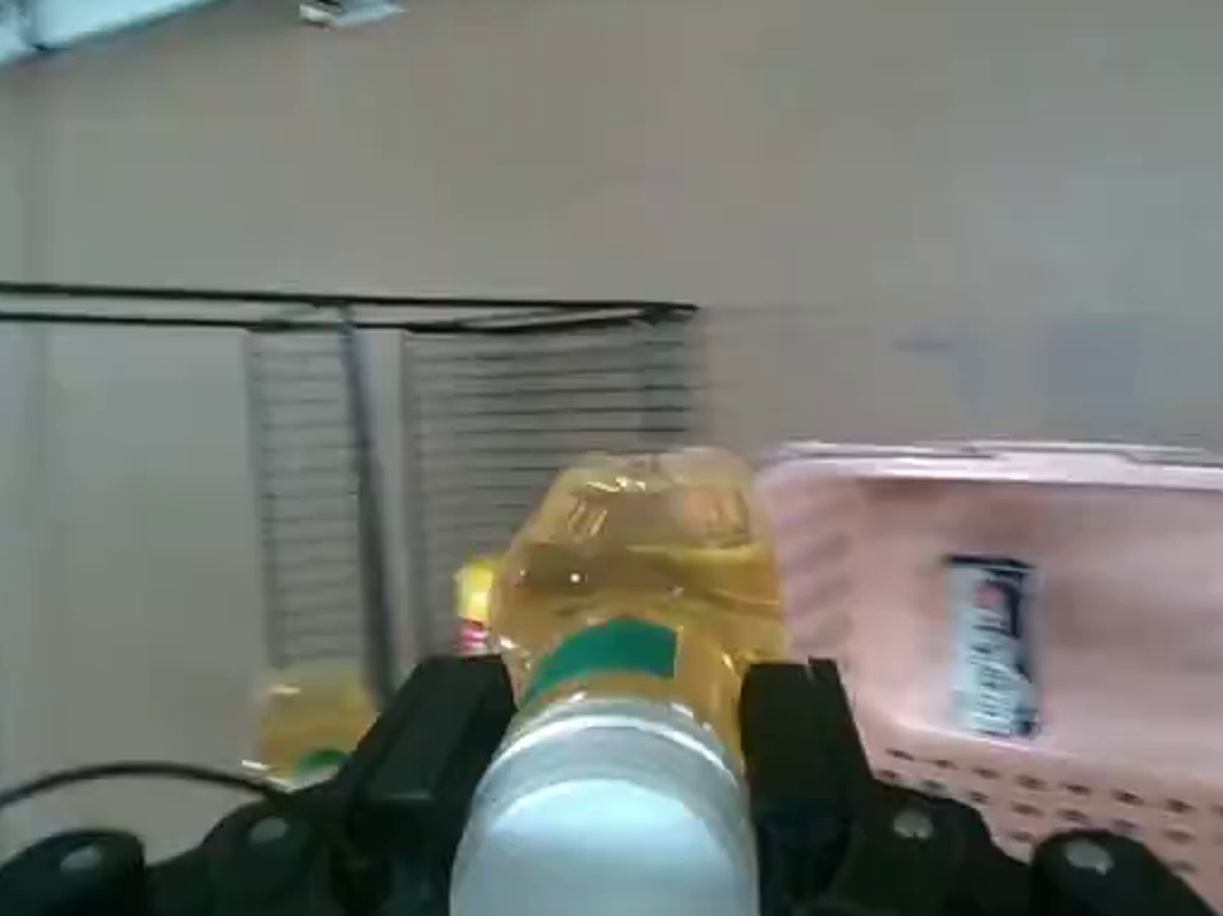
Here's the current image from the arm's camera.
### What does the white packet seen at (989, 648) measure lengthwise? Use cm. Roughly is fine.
9 centimetres

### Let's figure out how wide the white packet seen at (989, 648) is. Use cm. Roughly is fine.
4 centimetres

